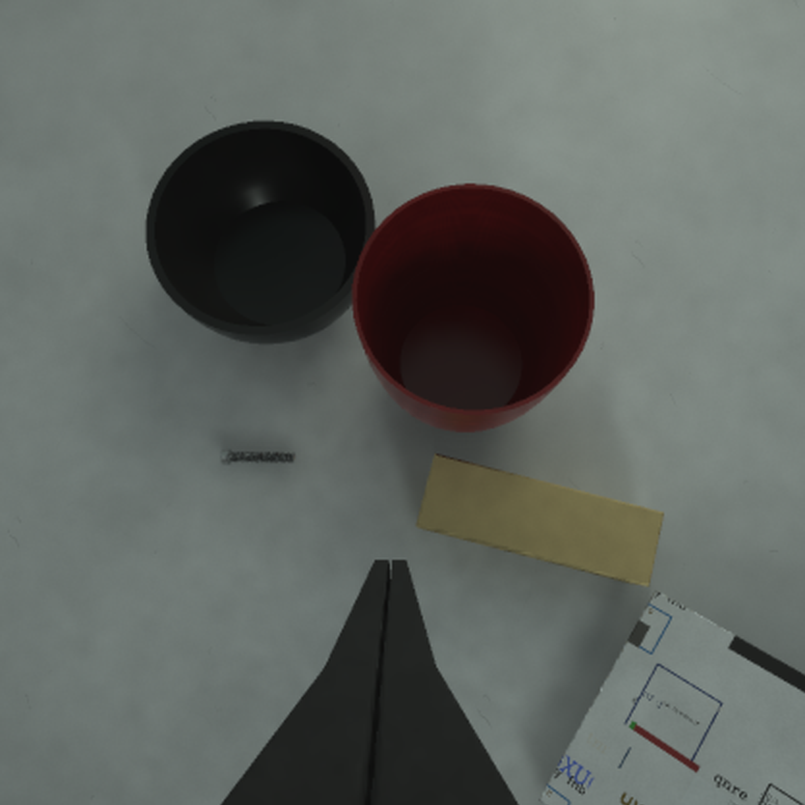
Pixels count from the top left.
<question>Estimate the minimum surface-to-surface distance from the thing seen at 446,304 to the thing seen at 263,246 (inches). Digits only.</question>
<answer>0.4</answer>
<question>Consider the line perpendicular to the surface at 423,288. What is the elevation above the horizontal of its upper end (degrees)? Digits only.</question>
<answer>13</answer>
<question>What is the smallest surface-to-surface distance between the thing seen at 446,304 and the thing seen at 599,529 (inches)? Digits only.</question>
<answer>0.3</answer>
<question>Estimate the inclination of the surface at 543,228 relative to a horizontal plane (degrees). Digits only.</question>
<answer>89</answer>
